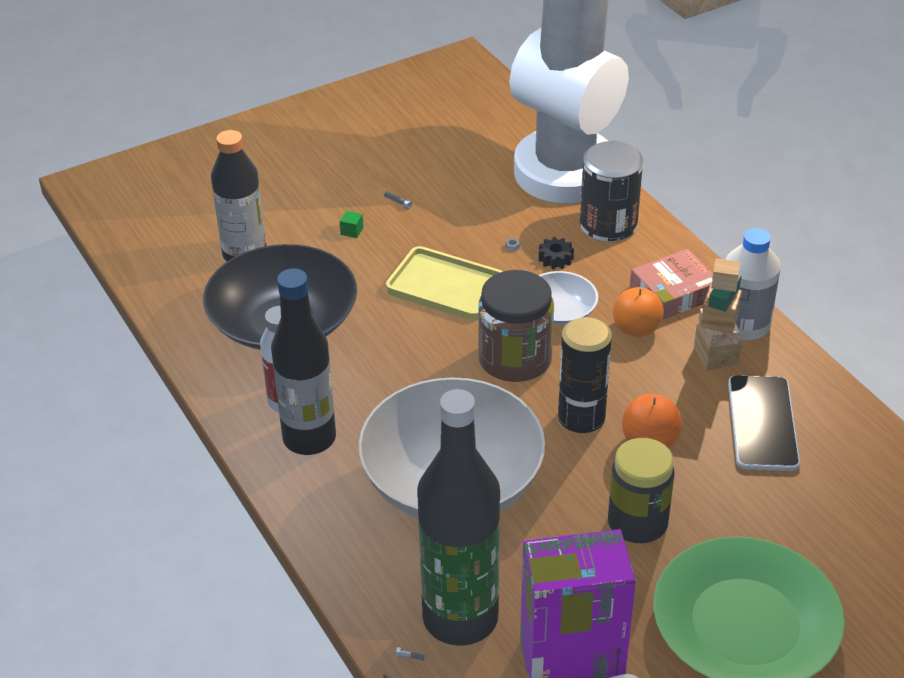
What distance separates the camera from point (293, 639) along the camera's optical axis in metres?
2.352

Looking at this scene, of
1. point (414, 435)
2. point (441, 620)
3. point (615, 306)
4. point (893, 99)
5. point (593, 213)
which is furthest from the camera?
point (893, 99)

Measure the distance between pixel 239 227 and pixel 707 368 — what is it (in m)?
0.593

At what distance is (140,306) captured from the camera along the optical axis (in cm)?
189.0

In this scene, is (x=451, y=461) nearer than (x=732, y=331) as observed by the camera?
Yes

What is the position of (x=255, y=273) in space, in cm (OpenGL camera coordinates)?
(-24.2, 8.0, -190.0)

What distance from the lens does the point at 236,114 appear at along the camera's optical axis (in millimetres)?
2189

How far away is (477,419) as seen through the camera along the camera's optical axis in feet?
5.594

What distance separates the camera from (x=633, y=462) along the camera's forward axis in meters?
1.554

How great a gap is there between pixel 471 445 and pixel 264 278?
616 mm

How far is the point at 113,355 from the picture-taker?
9.249ft

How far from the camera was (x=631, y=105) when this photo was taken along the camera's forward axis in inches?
133.24

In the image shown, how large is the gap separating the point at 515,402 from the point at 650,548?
0.213 m

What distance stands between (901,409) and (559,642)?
1447 millimetres

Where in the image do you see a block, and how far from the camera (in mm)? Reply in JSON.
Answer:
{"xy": [719, 316], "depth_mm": 1744}

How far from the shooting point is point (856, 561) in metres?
1.588

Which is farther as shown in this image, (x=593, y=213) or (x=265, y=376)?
(x=593, y=213)

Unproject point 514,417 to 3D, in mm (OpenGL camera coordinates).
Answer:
(68, -86, -1681)
